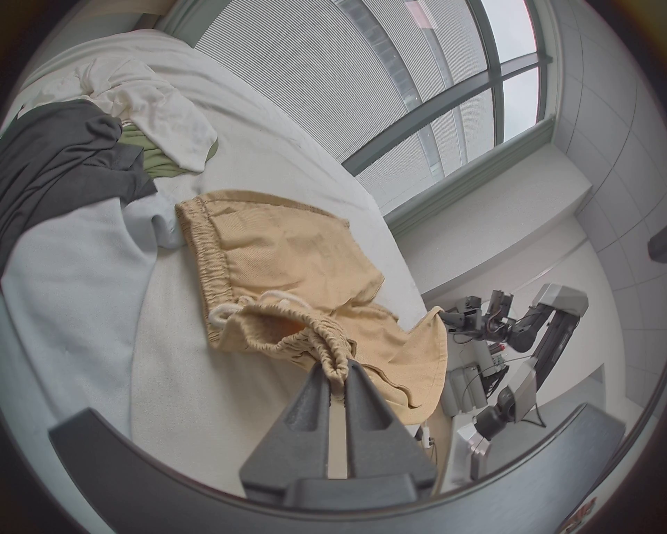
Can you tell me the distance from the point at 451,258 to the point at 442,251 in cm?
12.7

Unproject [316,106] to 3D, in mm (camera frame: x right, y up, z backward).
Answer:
(-99, 1015, -901)

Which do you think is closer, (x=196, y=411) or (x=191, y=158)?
(x=196, y=411)

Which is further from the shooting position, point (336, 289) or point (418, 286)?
point (418, 286)

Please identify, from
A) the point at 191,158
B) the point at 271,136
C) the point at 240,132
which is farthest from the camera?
the point at 271,136

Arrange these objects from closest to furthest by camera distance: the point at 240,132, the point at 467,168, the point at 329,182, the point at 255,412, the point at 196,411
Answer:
the point at 196,411 < the point at 255,412 < the point at 240,132 < the point at 329,182 < the point at 467,168

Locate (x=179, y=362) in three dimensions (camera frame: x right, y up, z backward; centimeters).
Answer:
(-12.7, -7.9, -10.9)

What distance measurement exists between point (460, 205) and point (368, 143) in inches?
51.58

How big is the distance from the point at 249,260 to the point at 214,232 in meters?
0.049

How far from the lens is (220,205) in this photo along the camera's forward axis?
19.9 centimetres

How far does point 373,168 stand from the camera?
1382 mm

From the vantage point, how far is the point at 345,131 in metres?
1.105

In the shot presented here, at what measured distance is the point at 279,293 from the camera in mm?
195

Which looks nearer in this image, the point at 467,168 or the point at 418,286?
the point at 467,168

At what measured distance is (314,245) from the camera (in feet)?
1.148

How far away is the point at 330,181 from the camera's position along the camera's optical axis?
26.46 inches

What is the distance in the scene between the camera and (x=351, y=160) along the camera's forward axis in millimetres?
1332

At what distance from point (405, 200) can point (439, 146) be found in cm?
64.0

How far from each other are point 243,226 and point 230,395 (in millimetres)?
184

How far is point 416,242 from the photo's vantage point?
6.565 feet

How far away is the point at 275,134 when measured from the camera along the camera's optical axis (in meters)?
0.476

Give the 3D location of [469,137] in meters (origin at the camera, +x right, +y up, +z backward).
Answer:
(1.272, 1.210, -1.186)

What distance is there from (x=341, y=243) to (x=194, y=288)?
353mm
